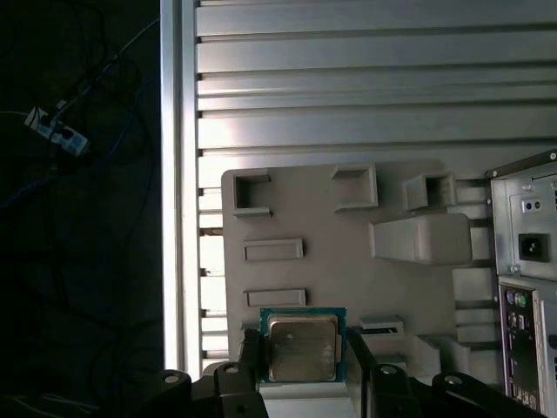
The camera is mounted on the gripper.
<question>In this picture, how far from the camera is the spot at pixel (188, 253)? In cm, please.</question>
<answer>34.0 centimetres</answer>
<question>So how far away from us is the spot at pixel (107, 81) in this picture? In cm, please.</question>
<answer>119.5 centimetres</answer>
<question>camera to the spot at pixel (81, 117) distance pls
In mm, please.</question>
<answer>1185 millimetres</answer>
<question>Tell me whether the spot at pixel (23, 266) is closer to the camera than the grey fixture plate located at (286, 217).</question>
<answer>no</answer>
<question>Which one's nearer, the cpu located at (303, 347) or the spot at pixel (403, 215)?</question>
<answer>the cpu located at (303, 347)</answer>
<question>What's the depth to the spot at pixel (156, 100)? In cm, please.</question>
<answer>118.9 centimetres</answer>
